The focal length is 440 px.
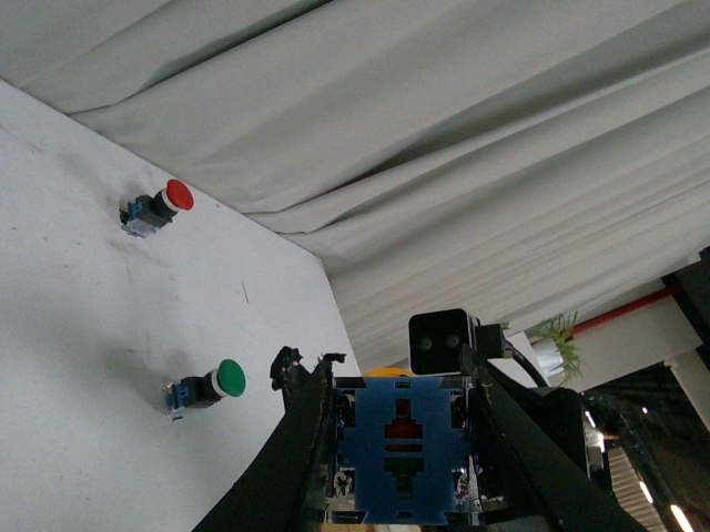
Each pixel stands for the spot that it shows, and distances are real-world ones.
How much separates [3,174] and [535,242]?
45.03 inches

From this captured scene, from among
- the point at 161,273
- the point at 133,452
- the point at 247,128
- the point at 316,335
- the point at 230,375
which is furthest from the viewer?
the point at 316,335

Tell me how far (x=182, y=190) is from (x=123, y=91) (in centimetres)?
11.5

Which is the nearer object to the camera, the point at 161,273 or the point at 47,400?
the point at 47,400

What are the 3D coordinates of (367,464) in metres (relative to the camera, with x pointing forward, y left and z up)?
(0.090, -0.003, -0.039)

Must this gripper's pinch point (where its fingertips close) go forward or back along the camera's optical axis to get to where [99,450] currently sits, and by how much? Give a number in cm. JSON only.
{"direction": "forward", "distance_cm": 24.7}

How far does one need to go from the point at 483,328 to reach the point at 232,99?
1.290 ft

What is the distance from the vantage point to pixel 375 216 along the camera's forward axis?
872mm

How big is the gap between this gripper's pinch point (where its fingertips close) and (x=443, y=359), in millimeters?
177

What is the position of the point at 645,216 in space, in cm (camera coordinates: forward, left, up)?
(131.3, -86.7, 16.8)

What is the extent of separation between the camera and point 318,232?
0.895 meters

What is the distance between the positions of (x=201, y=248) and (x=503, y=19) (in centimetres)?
48.5

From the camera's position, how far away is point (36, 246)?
37.9cm

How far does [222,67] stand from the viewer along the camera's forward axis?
461 millimetres

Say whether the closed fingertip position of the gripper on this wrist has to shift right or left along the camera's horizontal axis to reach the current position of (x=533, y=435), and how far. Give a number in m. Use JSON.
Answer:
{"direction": "right", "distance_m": 0.022}

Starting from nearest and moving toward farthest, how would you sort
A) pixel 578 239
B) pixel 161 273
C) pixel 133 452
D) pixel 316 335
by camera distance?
pixel 133 452 → pixel 161 273 → pixel 316 335 → pixel 578 239

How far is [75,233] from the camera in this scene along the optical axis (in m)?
0.426

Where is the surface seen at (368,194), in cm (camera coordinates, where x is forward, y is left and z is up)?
(78.4, -2.4, 13.8)

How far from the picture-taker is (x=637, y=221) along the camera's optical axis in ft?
4.349

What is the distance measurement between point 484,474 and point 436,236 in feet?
3.228

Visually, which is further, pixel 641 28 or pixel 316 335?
pixel 316 335

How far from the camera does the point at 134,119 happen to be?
503mm

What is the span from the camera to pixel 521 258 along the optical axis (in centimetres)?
126.3

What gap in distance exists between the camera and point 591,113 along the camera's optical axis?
0.762 metres

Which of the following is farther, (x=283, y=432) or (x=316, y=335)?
(x=316, y=335)

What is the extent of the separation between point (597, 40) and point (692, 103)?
1.478 ft

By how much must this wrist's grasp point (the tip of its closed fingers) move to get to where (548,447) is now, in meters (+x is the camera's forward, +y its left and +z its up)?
(-0.029, -0.023, -0.008)
